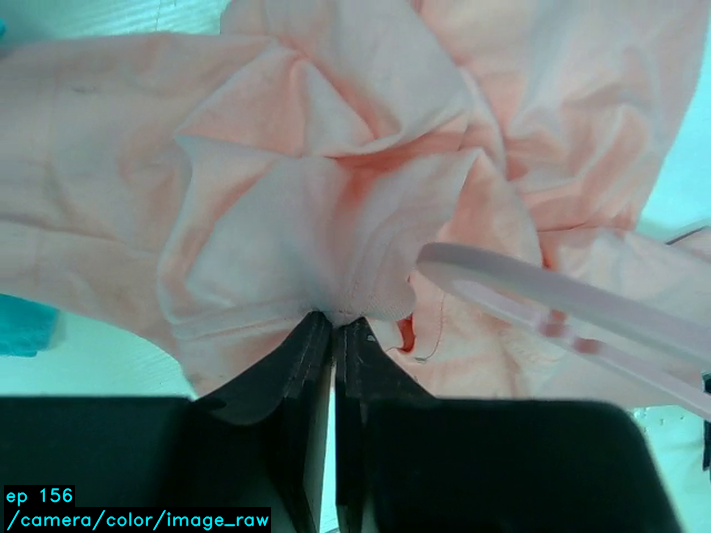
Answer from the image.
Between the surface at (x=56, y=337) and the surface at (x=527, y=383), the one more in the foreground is the surface at (x=56, y=337).
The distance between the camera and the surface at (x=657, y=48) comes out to 0.270 meters.
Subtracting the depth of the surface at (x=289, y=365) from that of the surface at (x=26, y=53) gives 0.114 meters.
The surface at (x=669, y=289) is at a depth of 0.309 meters.
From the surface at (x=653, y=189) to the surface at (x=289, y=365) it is 0.325 meters.
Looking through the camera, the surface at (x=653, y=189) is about 0.309 meters away.
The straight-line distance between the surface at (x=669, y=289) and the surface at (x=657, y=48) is 0.162 meters.
